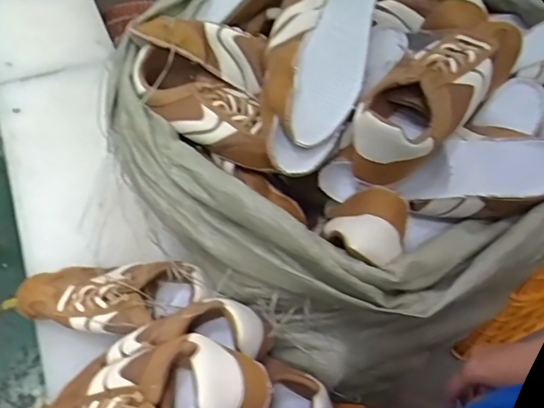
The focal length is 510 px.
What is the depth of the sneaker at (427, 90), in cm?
59.4
